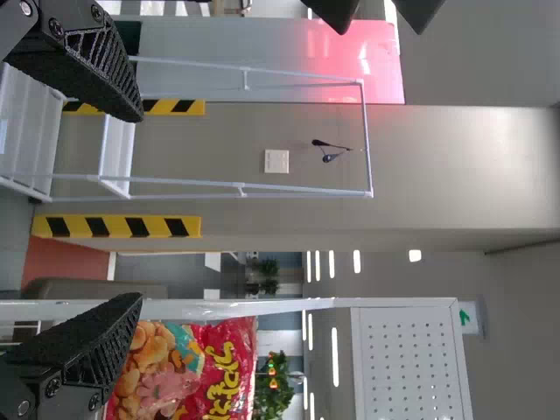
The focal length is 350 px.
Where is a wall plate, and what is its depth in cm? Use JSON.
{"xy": [277, 161], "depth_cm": 172.0}
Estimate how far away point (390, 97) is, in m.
1.869
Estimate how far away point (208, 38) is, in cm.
197.0
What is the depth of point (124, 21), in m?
2.008
